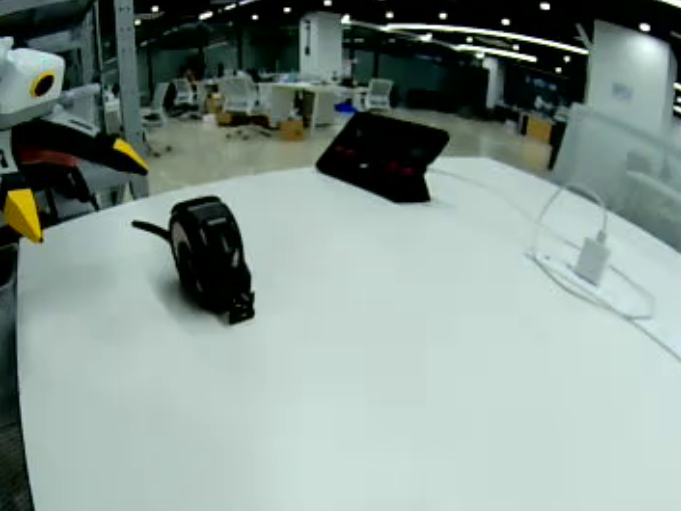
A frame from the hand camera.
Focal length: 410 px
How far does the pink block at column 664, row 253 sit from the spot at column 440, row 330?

I don't see any pink block in this image.

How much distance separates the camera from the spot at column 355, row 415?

24.1cm.

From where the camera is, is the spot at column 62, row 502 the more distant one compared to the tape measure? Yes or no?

No.

